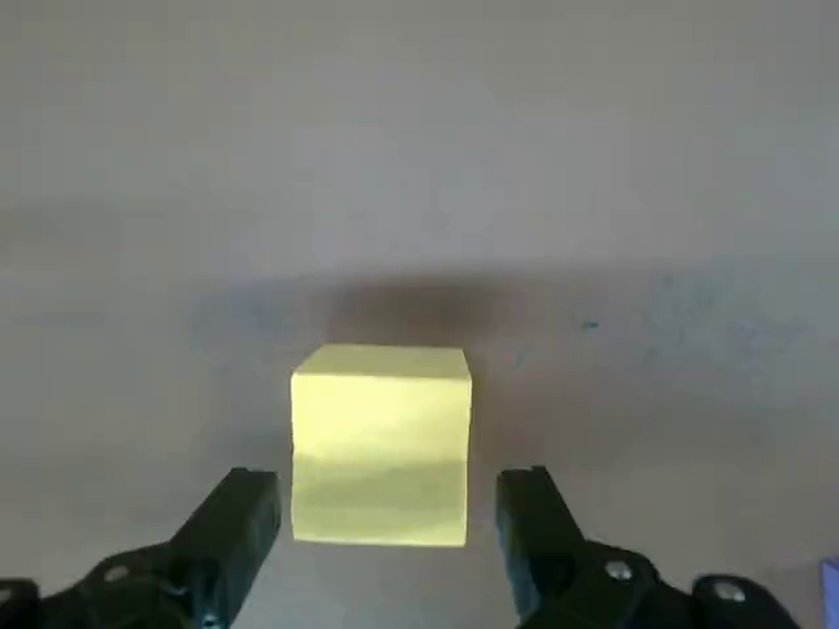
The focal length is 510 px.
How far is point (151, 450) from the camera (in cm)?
23.5
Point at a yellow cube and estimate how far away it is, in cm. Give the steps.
Position in the image: (380, 413)
Endpoints: (293, 442), (467, 447)
Apparent size = sqrt((467 - 293)^2 + (447 - 442)^2) = 174 px
Physical size: about 5.9 cm
Distance = focal length * physical size / apparent size = 510 * 5.9 / 174 = 17.3 cm
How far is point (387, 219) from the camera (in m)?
0.22
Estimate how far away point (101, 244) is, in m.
0.22
